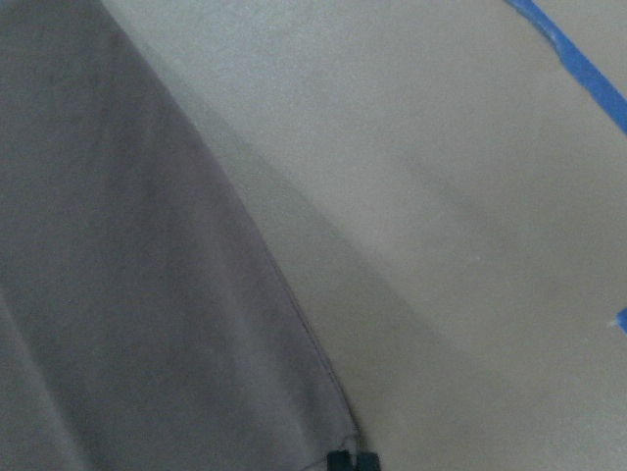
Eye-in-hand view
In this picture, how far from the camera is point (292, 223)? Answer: roughly 205 millimeters
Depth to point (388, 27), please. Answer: roughly 212 millimeters
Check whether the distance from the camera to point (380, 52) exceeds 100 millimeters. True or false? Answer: true
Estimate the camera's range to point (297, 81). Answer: roughly 214 millimeters
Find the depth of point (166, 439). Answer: roughly 198 millimeters
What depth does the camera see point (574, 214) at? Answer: roughly 191 millimeters
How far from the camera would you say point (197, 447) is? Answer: roughly 195 millimeters
